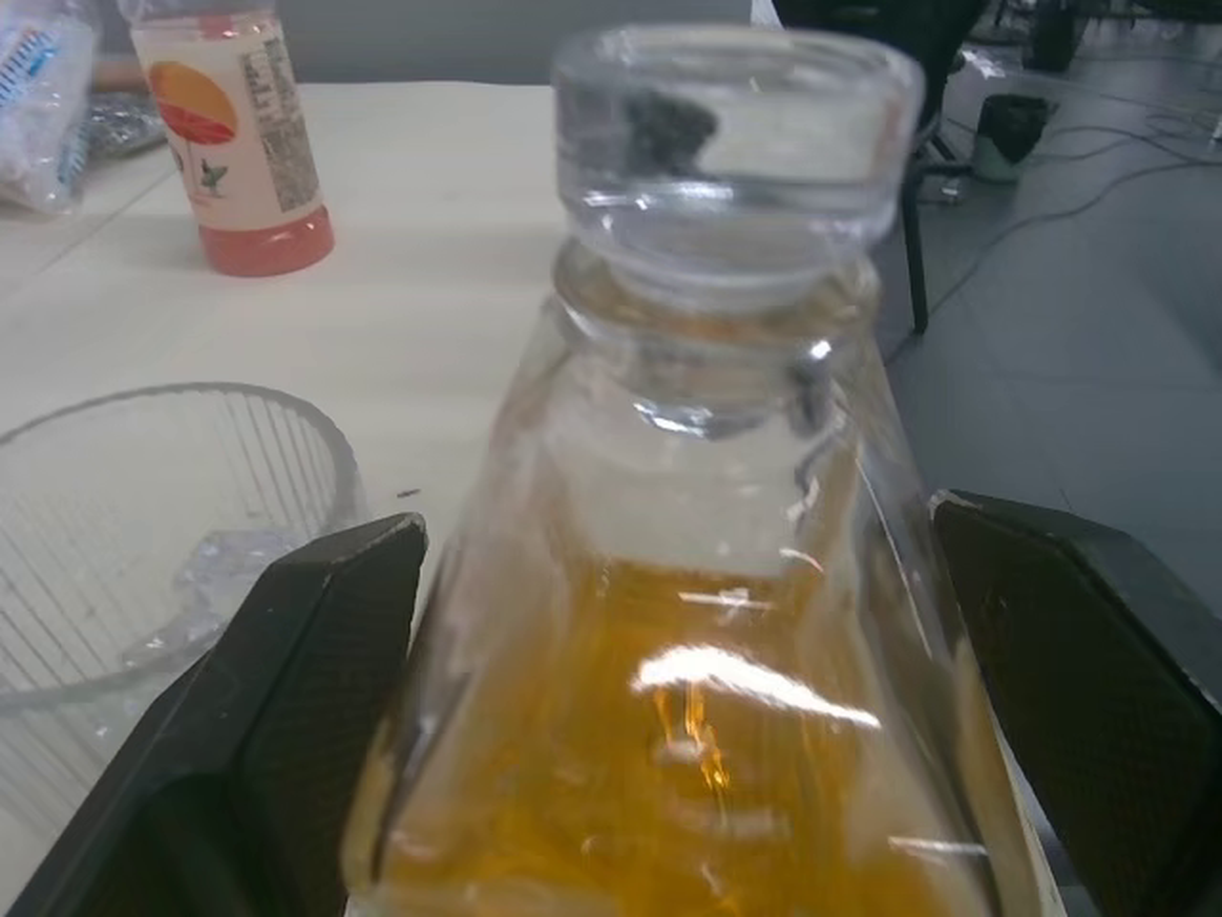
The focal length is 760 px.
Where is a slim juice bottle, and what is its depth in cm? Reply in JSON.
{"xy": [247, 138], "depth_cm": 33.6}
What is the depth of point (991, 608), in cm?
8.2
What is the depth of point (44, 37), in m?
0.415
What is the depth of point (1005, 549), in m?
0.080
